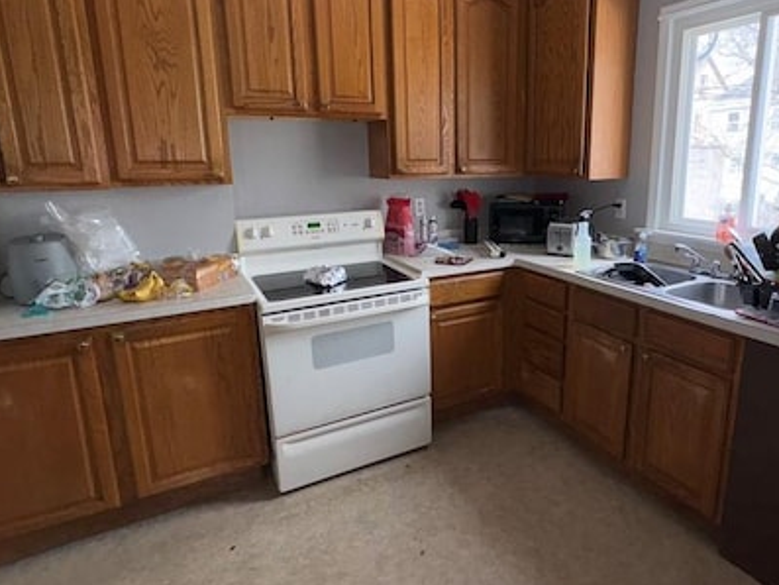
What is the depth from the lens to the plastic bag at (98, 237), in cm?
211.1
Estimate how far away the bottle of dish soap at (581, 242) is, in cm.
257.4
